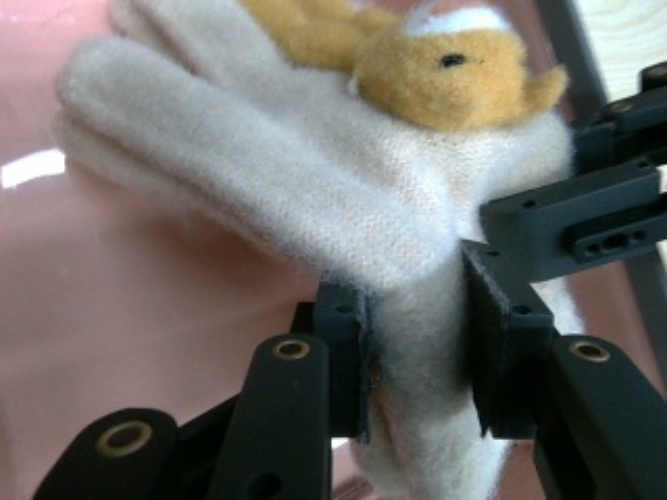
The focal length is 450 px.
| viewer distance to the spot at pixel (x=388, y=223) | 8.5cm |
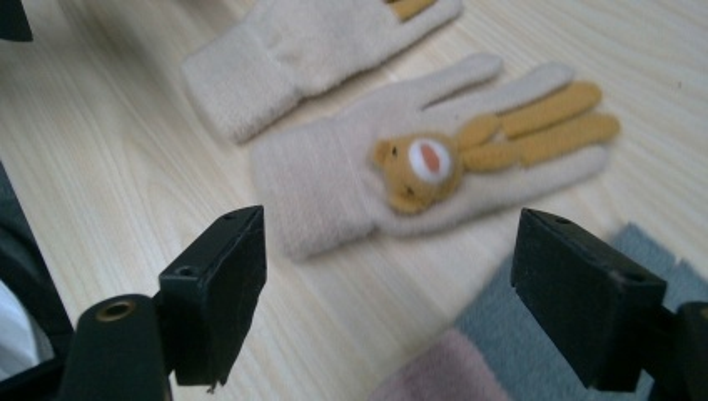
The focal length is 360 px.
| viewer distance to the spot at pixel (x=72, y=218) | 21.0cm |
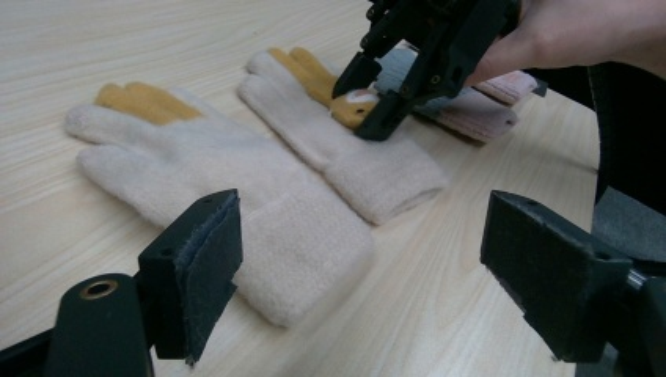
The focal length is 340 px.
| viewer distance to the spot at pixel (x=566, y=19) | 20.6cm |
